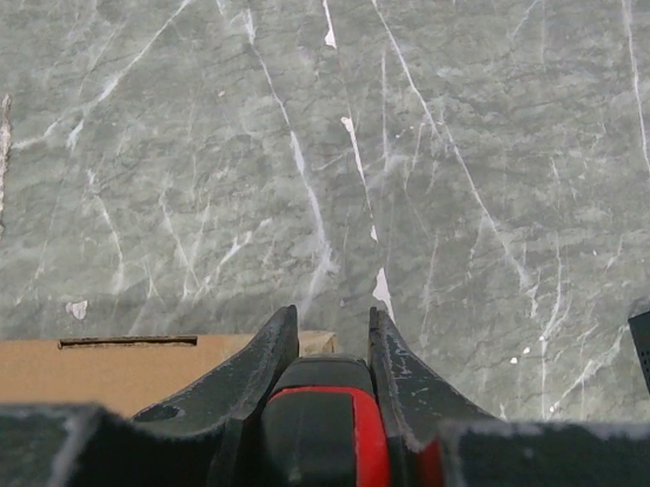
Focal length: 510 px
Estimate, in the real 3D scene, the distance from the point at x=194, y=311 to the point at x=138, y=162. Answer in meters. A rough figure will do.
0.11

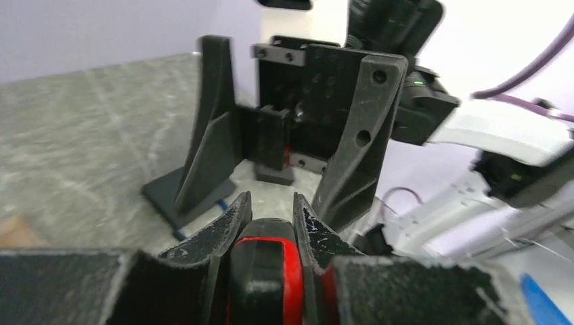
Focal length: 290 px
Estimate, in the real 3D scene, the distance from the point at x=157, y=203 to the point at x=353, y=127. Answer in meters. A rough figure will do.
0.44

